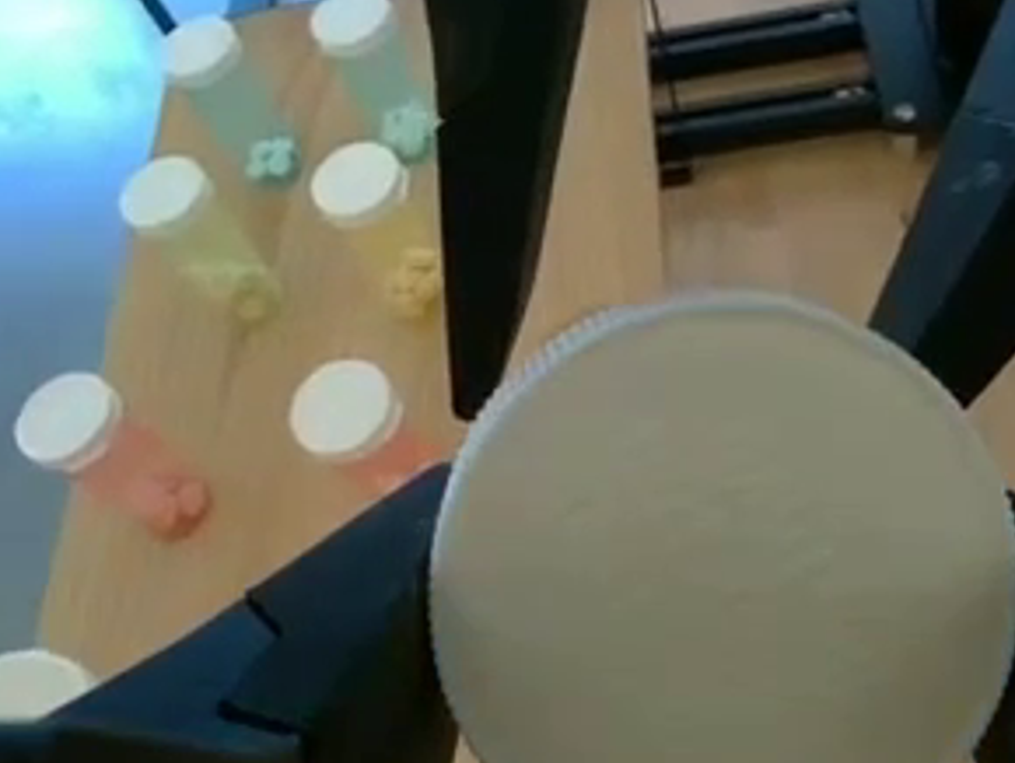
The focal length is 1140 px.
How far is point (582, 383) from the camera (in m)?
0.10
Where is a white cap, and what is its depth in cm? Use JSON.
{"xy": [68, 418], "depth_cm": 30.3}
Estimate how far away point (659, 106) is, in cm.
59.4
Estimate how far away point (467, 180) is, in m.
0.13
